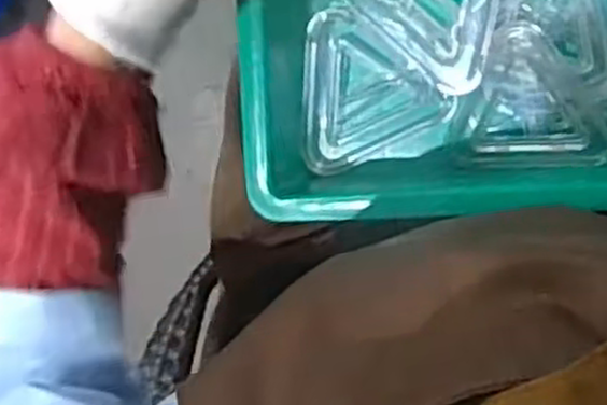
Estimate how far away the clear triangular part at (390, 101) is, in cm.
49.1
